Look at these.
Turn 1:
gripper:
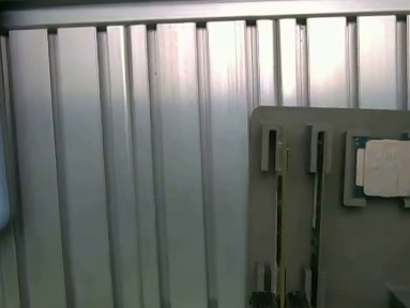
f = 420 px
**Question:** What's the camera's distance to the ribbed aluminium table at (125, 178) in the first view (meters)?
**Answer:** 0.353m

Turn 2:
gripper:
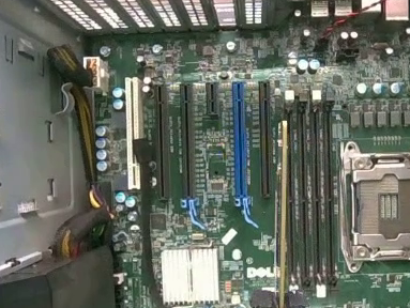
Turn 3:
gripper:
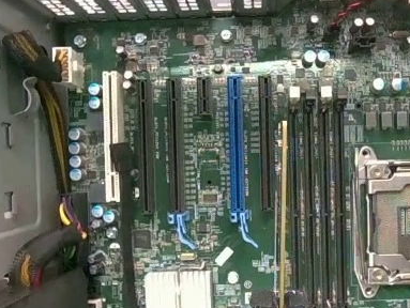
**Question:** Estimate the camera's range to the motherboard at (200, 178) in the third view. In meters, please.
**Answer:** 0.290m

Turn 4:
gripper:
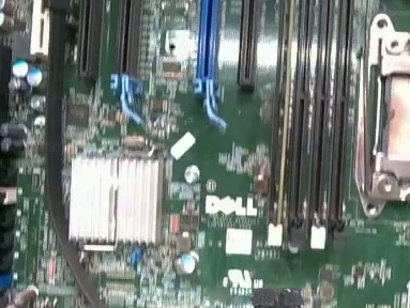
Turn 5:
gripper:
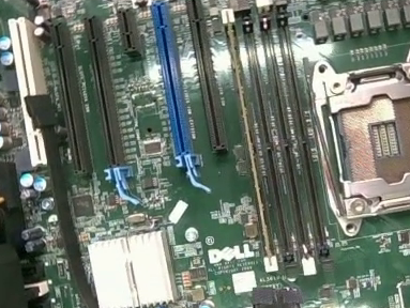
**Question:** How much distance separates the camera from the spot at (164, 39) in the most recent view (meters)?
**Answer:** 0.250m

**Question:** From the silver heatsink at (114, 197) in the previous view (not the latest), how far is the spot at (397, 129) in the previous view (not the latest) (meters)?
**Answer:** 0.146m

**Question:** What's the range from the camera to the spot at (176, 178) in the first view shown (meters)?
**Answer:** 0.348m

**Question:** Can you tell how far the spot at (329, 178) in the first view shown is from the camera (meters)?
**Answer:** 0.324m

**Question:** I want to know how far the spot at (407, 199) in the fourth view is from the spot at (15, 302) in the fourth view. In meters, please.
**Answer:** 0.204m

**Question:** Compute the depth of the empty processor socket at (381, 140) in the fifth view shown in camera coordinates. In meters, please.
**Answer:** 0.235m

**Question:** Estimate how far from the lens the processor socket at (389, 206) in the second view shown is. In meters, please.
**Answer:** 0.316m

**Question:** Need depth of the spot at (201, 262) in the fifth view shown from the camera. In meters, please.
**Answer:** 0.249m

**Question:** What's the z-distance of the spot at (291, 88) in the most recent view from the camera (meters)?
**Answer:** 0.243m

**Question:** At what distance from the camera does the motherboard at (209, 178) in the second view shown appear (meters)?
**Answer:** 0.337m

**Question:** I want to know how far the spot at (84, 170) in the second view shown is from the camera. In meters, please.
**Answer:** 0.342m

